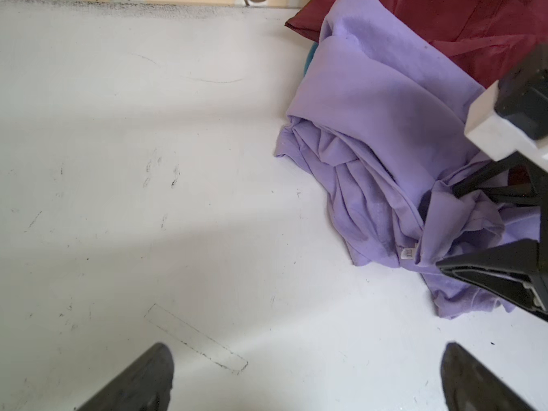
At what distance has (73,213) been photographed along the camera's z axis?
0.259m

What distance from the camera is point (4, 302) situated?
0.744ft

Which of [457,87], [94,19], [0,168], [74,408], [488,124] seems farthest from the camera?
[94,19]

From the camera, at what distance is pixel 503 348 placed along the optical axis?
24.8 cm

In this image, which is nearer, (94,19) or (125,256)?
(125,256)

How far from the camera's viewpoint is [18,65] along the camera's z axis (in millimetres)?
319

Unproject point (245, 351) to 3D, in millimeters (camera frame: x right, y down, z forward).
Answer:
(-21, 111, 227)

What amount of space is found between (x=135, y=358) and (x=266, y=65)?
1.102 feet

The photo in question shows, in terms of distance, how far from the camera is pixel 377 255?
266 millimetres

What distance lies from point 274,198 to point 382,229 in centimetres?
11.5

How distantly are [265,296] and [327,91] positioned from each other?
0.615ft

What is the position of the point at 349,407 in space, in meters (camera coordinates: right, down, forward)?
(0.063, 0.154, 0.217)

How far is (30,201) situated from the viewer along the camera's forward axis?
0.853 ft

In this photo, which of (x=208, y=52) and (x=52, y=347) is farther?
(x=208, y=52)

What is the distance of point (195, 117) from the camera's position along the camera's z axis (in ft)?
1.048

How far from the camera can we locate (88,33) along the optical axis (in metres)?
0.351

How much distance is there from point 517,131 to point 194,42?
37.0cm

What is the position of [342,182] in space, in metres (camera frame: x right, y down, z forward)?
(0.073, -0.022, 0.277)

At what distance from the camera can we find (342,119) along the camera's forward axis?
24.6 cm

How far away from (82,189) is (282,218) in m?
0.182

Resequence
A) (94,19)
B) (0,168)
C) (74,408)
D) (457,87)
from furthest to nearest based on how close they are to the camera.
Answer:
(94,19), (0,168), (457,87), (74,408)

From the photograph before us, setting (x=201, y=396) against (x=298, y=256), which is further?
(x=298, y=256)

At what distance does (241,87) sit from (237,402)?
1.016 ft
